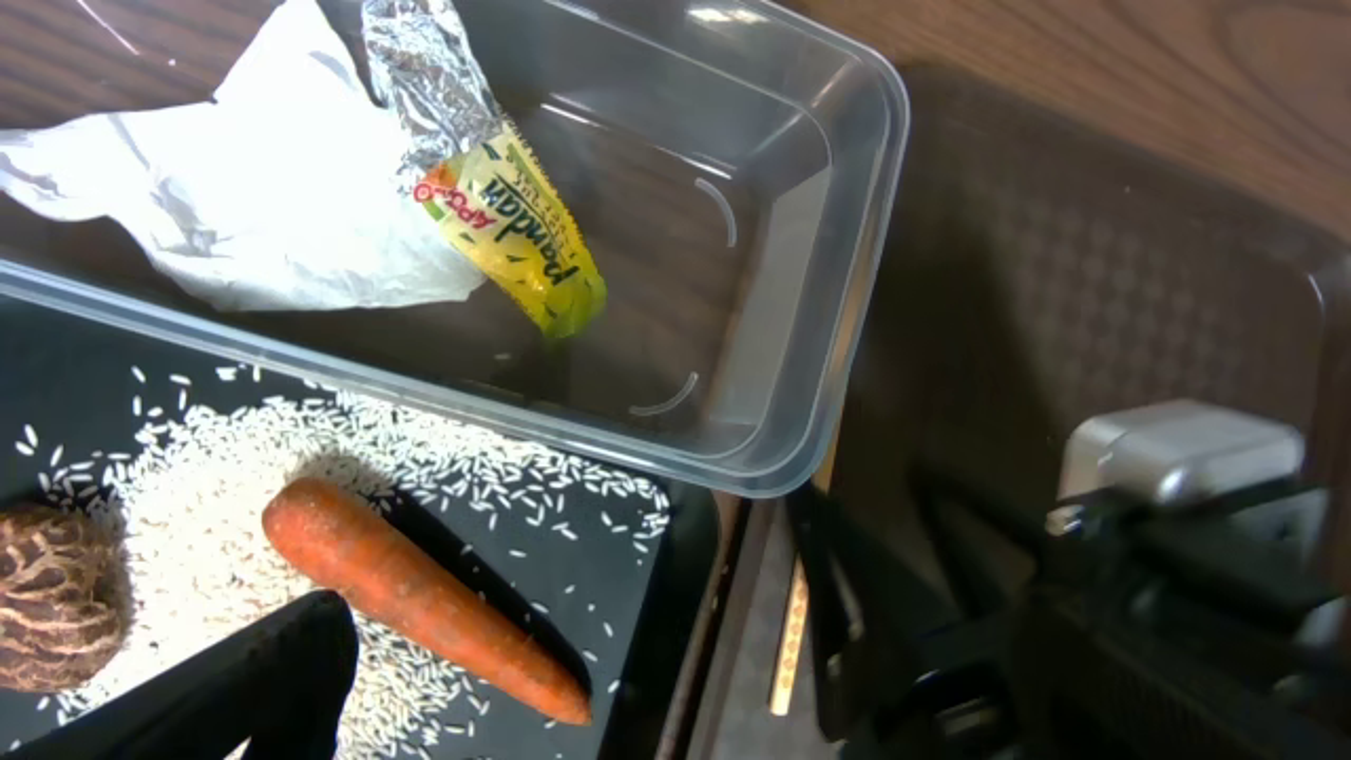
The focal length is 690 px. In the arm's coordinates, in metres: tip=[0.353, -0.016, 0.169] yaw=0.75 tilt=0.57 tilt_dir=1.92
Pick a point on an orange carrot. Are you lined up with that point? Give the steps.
Orange carrot: pixel (353, 556)
Going straight down, the gripper lands at: (567, 495)
Error right in the image: about -0.071 m
Error up in the image: about -0.016 m
Image right, in the arm's axes = (cos(yaw), sin(yaw)) = (cos(0.75), sin(0.75)) = (0.732, 0.682)
Image up, in the arm's axes = (-sin(yaw), cos(yaw)) = (-0.682, 0.732)
Move = error right * image right + error up * image up = -0.071 * (0.732, 0.682) + (-0.016) * (-0.682, 0.732) = (-0.041, -0.060) m
Target = tip + move = (0.353, -0.016) + (-0.041, -0.060) = (0.312, -0.076) m
Length of the move = sqrt((-0.041)^2 + (-0.060)^2) = 0.073 m
Lined up (within 0.02 m)? 0.073 >= 0.02, so no
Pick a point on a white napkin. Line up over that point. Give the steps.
White napkin: pixel (241, 180)
Going straight down, the gripper lands at: (567, 495)
Error right in the image: about -0.114 m
Error up in the image: about 0.110 m
Image right, in the arm's axes = (cos(yaw), sin(yaw)) = (cos(0.75), sin(0.75)) = (0.732, 0.682)
Image up, in the arm's axes = (-sin(yaw), cos(yaw)) = (-0.682, 0.732)
Move = error right * image right + error up * image up = -0.114 * (0.732, 0.682) + 0.110 * (-0.682, 0.732) = (-0.158, 0.003) m
Target = tip + move = (0.353, -0.016) + (-0.158, 0.003) = (0.195, -0.013) m
Length of the move = sqrt((-0.158)^2 + 0.003^2) = 0.158 m
Lined up to begin with (within 0.02 m)? 0.158 >= 0.02, so no
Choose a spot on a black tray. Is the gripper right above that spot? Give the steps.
Black tray: pixel (68, 381)
Going straight down, the gripper lands at: (567, 495)
Error right in the image: about -0.168 m
Error up in the image: about 0.040 m
Image right, in the arm's axes = (cos(yaw), sin(yaw)) = (cos(0.75), sin(0.75)) = (0.732, 0.682)
Image up, in the arm's axes = (-sin(yaw), cos(yaw)) = (-0.682, 0.732)
Move = error right * image right + error up * image up = -0.168 * (0.732, 0.682) + 0.040 * (-0.682, 0.732) = (-0.150, -0.085) m
Target = tip + move = (0.353, -0.016) + (-0.150, -0.085) = (0.203, -0.101) m
Length of the move = sqrt((-0.150)^2 + (-0.085)^2) = 0.172 m
Lined up (within 0.02 m)? 0.172 >= 0.02, so no
